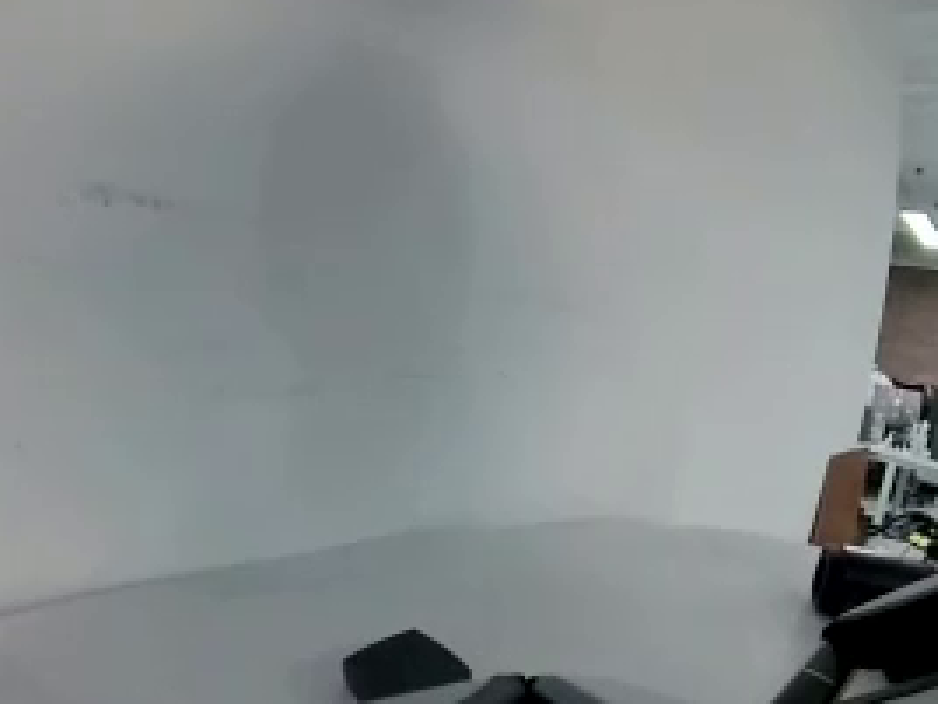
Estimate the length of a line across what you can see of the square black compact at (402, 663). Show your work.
Actual size ≈ 7.4 cm
Endpoints: (343, 675), (453, 653)
Apparent size = √((453 − 343)² + (675 − 653)²) = 112 px
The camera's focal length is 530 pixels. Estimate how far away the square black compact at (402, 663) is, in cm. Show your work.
Distance = focal length × actual size / apparent size = 530 × 7.4 / 112 = 35.0 cm
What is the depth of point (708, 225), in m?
0.766
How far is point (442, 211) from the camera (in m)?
0.491
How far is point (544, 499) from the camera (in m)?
0.677
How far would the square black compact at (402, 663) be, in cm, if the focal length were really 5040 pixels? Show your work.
Distance = focal length × actual size / apparent size = 5040 × 7.4 / 112 = 333.0 cm
